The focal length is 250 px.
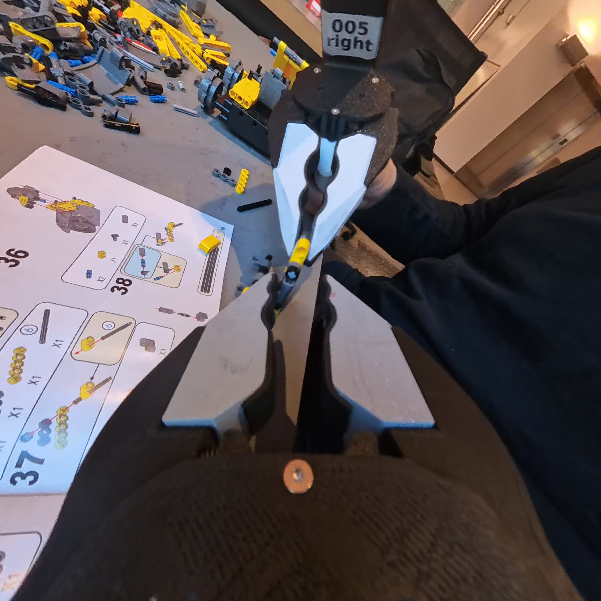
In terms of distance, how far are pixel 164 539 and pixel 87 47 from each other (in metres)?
0.35

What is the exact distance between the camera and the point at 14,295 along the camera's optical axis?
11.0cm

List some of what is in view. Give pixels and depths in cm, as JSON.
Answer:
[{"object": "part-built model", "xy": [250, 97], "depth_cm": 27.5}, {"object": "open instruction booklet", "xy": [97, 260], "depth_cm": 14.1}, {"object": "black axle", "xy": [253, 205], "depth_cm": 24.1}, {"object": "yellow connector", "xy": [300, 253], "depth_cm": 15.0}]

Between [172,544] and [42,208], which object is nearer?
[172,544]

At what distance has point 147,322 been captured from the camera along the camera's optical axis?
13.4 centimetres

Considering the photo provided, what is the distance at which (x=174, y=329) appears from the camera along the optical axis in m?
0.14

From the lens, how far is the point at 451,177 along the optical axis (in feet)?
15.76

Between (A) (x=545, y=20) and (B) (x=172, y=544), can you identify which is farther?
(A) (x=545, y=20)

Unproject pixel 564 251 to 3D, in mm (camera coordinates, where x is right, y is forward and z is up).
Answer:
(204, 195, 38)

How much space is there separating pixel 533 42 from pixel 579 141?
63.43 inches

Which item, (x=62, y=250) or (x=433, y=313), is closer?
(x=62, y=250)

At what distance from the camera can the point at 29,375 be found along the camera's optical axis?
0.10 metres

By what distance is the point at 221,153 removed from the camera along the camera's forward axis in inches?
10.35

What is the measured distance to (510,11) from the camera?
403.3 cm

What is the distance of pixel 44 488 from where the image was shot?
3.58 inches

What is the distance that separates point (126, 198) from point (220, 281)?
8.6cm

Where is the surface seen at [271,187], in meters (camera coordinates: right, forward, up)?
(-0.032, 0.282, 0.127)

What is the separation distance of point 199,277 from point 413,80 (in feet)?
4.04
